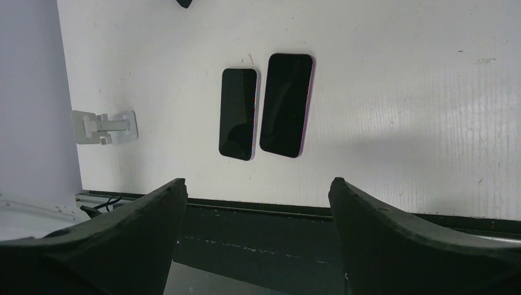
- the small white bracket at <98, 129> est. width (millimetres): 66
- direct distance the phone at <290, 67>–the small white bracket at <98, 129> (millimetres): 401
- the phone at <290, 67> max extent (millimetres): 145
